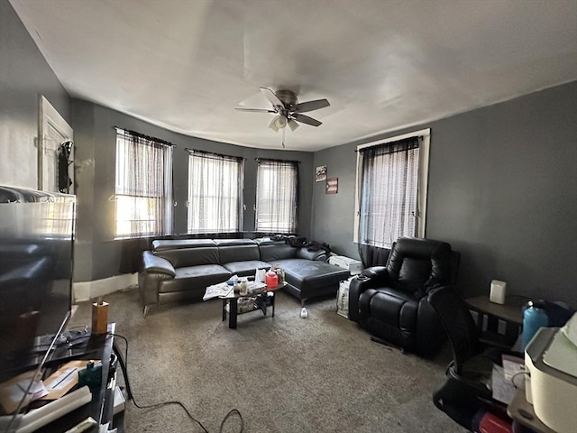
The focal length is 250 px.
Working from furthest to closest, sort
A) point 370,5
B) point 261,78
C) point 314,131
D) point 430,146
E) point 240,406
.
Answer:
point 314,131, point 430,146, point 261,78, point 240,406, point 370,5

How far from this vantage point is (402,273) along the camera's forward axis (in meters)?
3.12

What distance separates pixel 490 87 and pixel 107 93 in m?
4.06

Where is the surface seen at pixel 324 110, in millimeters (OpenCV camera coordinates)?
(441, -1313, 3139)

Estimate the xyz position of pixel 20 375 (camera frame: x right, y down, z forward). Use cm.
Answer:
(-91, 54, 86)

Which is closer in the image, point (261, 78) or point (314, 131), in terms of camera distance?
point (261, 78)

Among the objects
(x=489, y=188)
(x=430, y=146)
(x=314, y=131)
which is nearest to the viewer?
(x=489, y=188)

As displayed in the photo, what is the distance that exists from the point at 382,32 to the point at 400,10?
0.65ft

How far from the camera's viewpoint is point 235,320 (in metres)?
2.85

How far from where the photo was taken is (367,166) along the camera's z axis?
4.26 metres

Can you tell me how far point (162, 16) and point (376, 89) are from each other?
6.31 feet

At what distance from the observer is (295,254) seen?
15.9 feet

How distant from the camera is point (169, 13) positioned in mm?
1595

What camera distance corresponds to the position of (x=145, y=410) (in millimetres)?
1705

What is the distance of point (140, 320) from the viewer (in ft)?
9.60

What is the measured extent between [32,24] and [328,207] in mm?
4418

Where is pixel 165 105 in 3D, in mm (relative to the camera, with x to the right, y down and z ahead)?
(-1537, -1379, 3164)

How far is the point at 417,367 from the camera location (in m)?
2.27

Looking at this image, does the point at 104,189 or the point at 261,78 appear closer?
the point at 261,78

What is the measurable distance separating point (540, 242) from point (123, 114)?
5245 mm

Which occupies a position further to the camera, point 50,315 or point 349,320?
point 349,320

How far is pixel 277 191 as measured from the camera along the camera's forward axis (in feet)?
17.6

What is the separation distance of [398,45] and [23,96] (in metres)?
2.83
